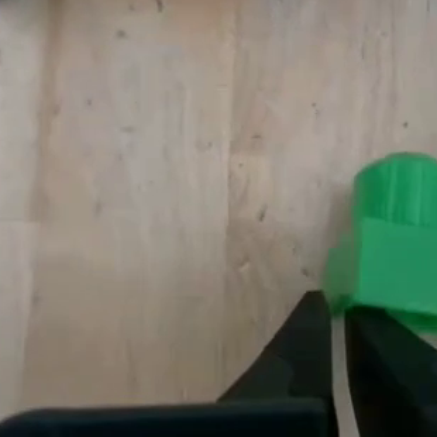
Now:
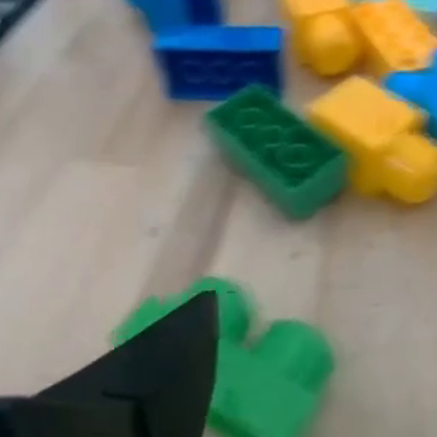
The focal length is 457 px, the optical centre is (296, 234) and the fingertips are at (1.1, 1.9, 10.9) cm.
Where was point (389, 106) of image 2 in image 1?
out of view
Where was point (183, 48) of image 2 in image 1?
out of view
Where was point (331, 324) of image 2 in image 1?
[62, 165]
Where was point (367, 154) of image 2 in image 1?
out of view
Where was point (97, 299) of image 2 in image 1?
out of view
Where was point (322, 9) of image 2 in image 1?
out of view
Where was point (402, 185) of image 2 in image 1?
out of view
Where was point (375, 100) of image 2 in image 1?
out of view
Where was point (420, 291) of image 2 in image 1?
[193, 101]
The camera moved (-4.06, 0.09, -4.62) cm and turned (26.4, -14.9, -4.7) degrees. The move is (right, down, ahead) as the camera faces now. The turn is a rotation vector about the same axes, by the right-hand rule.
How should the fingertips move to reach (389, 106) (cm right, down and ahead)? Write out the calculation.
Match in image 1: out of view, so can't triangulate
Estimated depth: about 18.7 cm
Right of the camera = (x - centre x) * depth / focal length = (389 - 296) * 18.7 / 457 = 3.8 cm
Down from the camera = (y - centre y) * depth / focal length = (106 - 234) * 18.7 / 457 = -5.2 cm
Offset = (right, down, depth) - fingertips = (3.8, -5.2, 18.7) - (1.1, 1.9, 10.9) = (2.7, -7.1, 7.8) cm
Between the fingers? no
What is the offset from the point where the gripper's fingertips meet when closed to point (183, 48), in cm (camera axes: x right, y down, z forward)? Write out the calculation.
Match in image 1: out of view, so can't triangulate
Estimated depth: about 21.8 cm
Right of the camera = (x - centre x) * depth / focal length = (183 - 296) * 21.8 / 457 = -5.4 cm
Down from the camera = (y - centre y) * depth / focal length = (48 - 234) * 21.8 / 457 = -8.9 cm
Offset = (right, down, depth) - fingertips = (-5.4, -8.9, 21.8) - (1.1, 1.9, 10.9) = (-6.5, -10.8, 10.9) cm
Between the fingers? no
